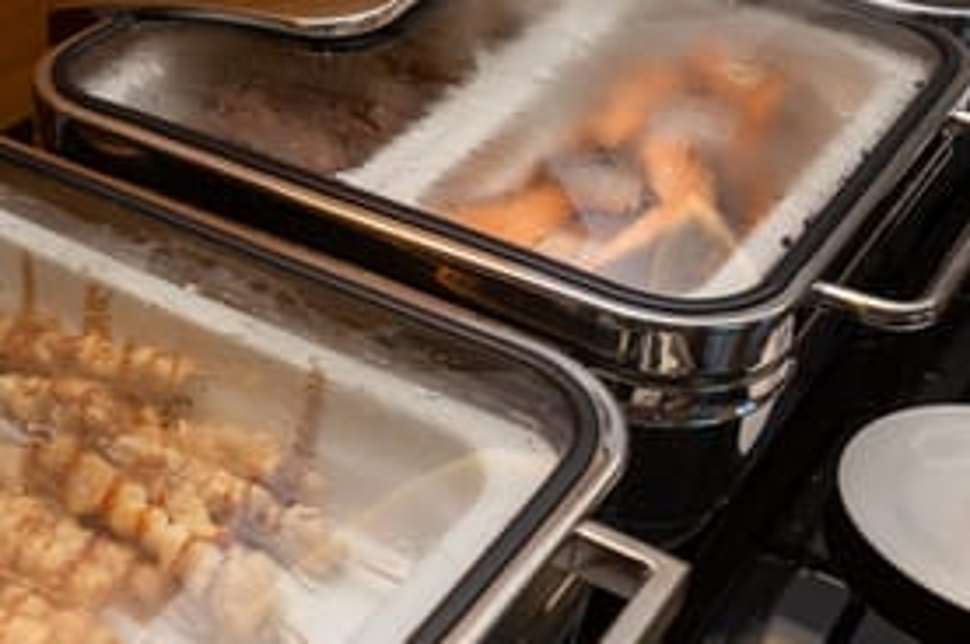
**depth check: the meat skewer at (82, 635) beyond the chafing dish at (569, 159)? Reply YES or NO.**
NO

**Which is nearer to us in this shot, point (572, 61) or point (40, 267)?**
Point (40, 267)

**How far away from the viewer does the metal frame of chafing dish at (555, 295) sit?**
1012 millimeters

